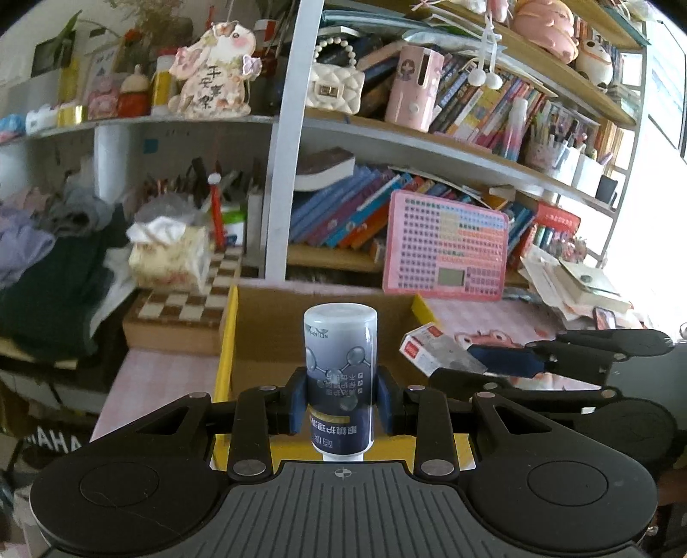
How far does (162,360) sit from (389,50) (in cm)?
66.0

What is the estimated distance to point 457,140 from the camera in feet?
1.925

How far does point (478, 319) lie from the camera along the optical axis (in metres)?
0.637

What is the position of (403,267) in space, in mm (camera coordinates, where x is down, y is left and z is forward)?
(-59, -121, 650)

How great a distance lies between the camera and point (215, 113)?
441 millimetres

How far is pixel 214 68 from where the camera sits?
397 mm

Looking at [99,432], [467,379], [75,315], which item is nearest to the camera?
[467,379]

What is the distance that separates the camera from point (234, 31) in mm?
369

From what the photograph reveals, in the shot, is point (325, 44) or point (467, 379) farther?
point (325, 44)

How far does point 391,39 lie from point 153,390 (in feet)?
2.324

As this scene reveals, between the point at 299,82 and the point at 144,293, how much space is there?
42.1 centimetres

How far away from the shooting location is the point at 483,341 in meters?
0.564

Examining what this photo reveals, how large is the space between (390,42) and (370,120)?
0.618 ft

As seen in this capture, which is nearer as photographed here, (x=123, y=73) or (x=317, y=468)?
(x=317, y=468)

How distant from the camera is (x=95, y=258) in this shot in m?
0.395

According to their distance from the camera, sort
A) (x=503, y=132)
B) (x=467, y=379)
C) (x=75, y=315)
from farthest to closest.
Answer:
1. (x=503, y=132)
2. (x=75, y=315)
3. (x=467, y=379)

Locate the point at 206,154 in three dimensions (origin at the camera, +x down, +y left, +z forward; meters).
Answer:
(-0.372, 0.364, 0.727)

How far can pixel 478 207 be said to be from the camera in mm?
676

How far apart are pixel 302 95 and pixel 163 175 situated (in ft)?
1.647

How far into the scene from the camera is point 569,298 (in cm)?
61.9

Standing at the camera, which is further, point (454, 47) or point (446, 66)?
point (446, 66)

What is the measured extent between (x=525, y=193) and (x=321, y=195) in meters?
0.666

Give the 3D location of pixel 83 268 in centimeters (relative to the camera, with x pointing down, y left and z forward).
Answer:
(-4.1, 39.8, 36.5)
